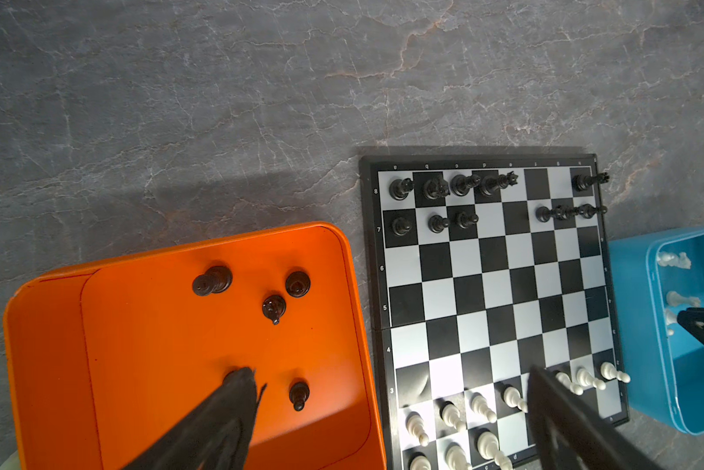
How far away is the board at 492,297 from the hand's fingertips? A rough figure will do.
It's 214 millimetres.

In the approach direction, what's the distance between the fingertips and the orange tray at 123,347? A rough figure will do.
Still 87 millimetres.

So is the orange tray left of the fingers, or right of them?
Confirmed: left.

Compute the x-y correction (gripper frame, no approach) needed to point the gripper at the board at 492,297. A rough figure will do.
In the gripper frame, pointing the fingers straight at the board at 492,297 calls for a shift of 99 millimetres to the right and 107 millimetres down.

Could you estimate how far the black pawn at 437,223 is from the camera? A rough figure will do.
Around 263 millimetres.

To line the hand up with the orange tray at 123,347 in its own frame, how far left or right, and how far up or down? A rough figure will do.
Move the gripper 191 millimetres to the left and 84 millimetres down.

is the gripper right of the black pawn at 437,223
No.

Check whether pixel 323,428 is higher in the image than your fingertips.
No.

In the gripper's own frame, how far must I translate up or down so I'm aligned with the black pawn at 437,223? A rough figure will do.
The up/down move of the end effector in its own frame that lines it up with the black pawn at 437,223 is 37 millimetres down.

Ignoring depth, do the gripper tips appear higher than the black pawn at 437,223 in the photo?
No.

